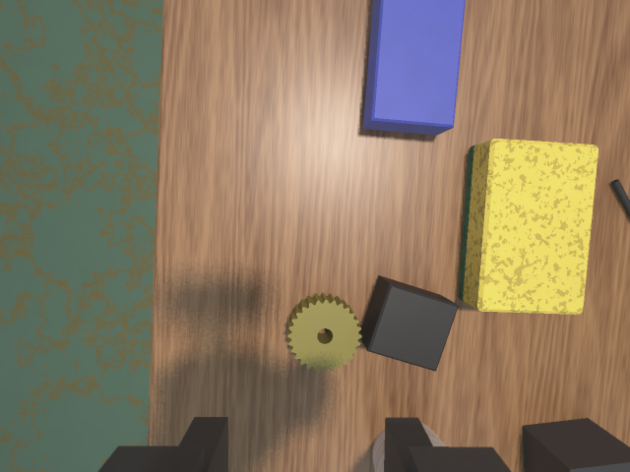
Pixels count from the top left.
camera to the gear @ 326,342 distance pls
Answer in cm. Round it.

24 cm

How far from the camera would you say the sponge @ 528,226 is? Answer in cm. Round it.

24 cm

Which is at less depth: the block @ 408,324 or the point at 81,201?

the block @ 408,324

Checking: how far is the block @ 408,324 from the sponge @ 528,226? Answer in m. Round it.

0.09 m

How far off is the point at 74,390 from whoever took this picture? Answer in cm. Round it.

112 cm

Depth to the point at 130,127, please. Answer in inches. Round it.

43 in

